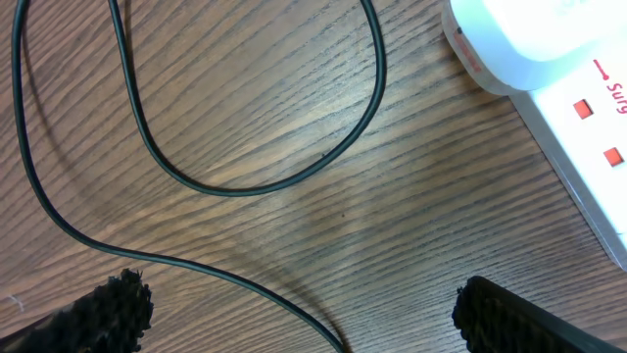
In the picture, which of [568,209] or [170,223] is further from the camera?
[170,223]

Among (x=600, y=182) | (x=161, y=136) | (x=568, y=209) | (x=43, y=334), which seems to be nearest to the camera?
(x=43, y=334)

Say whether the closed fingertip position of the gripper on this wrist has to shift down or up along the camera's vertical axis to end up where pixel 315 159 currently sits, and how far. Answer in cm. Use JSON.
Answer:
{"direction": "up", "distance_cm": 4.4}

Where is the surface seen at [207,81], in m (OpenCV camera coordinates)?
(-0.062, -0.056, 0.189)

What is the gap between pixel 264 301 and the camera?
202 millimetres

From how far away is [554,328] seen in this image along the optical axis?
0.208 ft

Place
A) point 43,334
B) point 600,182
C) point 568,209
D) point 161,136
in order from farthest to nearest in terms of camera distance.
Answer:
point 161,136
point 568,209
point 600,182
point 43,334

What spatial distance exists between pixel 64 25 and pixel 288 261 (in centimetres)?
21.4

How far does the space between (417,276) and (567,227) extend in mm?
76

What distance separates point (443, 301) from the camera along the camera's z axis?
17.4cm

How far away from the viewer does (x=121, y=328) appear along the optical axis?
0.080 metres

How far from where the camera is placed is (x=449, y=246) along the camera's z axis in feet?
0.553

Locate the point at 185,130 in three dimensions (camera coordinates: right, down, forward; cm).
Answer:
(-7.8, -2.7, 19.8)

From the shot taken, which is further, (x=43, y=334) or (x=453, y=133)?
(x=453, y=133)

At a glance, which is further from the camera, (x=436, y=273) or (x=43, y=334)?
(x=436, y=273)

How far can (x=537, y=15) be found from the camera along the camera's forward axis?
0.309 ft

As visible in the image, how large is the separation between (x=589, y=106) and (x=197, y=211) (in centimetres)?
20.5

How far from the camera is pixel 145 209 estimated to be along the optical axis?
214mm

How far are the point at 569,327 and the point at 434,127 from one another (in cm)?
11.2

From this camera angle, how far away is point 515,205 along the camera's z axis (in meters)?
0.157

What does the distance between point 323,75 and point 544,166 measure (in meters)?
0.118

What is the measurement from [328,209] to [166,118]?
0.117m

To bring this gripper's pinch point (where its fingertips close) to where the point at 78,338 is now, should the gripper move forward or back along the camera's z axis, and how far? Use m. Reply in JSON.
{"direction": "back", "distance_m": 0.029}

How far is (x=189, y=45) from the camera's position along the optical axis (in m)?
0.189

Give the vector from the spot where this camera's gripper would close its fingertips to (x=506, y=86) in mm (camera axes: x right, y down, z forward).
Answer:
(68, -65, 15)

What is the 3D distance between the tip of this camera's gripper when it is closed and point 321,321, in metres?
0.114

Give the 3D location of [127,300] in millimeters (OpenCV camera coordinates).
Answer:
(-48, 33, 82)
